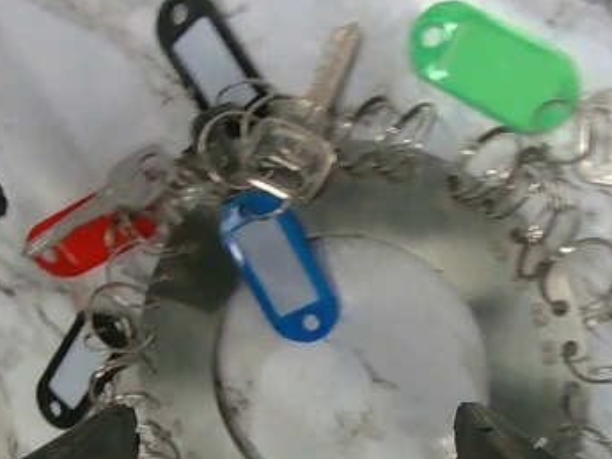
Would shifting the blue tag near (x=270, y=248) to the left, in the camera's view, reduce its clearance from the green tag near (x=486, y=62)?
no
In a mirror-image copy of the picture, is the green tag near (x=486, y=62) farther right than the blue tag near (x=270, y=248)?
no
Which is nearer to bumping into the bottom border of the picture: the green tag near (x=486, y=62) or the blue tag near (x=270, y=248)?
the blue tag
